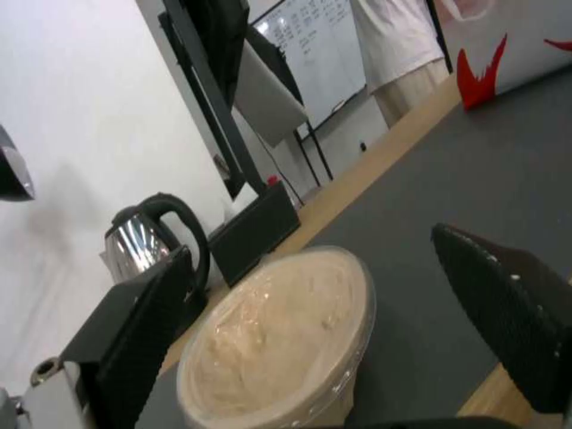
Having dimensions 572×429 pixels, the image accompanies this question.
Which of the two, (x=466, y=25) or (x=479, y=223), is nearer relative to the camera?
(x=479, y=223)

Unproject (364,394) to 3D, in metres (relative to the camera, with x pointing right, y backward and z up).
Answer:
(0.059, -0.217, -0.099)

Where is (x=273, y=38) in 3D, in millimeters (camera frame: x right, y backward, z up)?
(-116, -2705, 1266)

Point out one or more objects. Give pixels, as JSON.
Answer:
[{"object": "bowl", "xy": [286, 340]}]

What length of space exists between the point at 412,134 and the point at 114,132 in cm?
76.3

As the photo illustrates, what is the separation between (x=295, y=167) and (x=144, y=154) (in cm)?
221.4

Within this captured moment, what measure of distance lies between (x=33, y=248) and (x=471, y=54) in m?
1.044

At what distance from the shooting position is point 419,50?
3.980 ft

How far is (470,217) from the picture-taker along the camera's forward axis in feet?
0.986

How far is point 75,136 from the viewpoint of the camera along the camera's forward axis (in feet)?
2.418

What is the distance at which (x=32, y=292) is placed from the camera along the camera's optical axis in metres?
0.755

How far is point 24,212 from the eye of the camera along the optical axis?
73.0 cm

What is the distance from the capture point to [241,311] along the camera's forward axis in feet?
1.011

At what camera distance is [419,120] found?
753mm

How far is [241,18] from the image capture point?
2.480 feet

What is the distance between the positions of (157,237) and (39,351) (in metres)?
0.443

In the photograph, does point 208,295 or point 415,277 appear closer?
point 415,277

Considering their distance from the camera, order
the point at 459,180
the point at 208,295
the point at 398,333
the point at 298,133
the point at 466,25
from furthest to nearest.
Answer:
the point at 298,133 > the point at 208,295 > the point at 466,25 > the point at 459,180 > the point at 398,333
